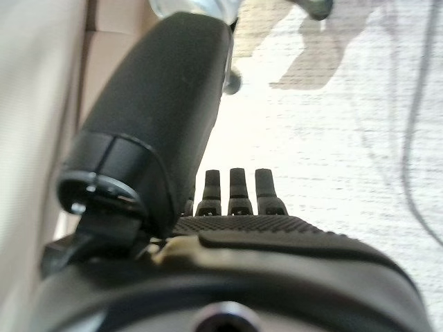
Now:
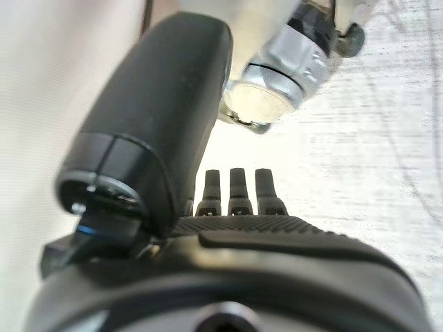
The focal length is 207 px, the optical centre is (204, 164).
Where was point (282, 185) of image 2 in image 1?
[249, 146]
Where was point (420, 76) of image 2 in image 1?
[384, 41]
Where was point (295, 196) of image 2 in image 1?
[261, 157]
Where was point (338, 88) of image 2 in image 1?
[307, 49]
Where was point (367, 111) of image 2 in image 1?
[333, 74]
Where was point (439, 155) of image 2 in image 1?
[397, 118]
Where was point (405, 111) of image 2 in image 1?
[368, 74]
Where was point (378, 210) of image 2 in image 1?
[337, 170]
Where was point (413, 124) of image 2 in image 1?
[374, 88]
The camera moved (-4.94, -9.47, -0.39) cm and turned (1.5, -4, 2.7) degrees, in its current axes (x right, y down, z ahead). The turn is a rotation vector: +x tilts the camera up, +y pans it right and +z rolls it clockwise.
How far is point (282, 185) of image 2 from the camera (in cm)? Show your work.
In image 1: (249, 146)
Lens distortion: small
Without the rotation = (249, 146) rotated by (-1.5, 4, -2.7) degrees = (263, 149)
Disparity in y = 149 − 185 = -36 px
Pixels from centre = 149 − 164 = -15 px
Depth = (focal length × move down − pixels from centre × move ahead) ÷ disparity = (207 × (-9.47) − (-15) × (-0.39)) ÷ (-36) = (-1960.29 − 5.85) ÷ (-36) = -1966.14 ÷ (-36) = 54.6 cm
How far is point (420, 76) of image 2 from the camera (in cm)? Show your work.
In image 1: (384, 41)
Lens distortion: small
Without the rotation = (384, 41) rotated by (-1.5, 4, -2.7) degrees = (401, 31)
Disparity in y = 31 − 76 = -45 px
Pixels from centre = 31 − 164 = -133 px
Depth = (focal length × move down − pixels from centre × move ahead) ÷ disparity = (207 × (-9.47) − (-133) × (-0.39)) ÷ (-45) = (-1960.29 − 51.87) ÷ (-45) = -2012.16 ÷ (-45) = 44.7 cm
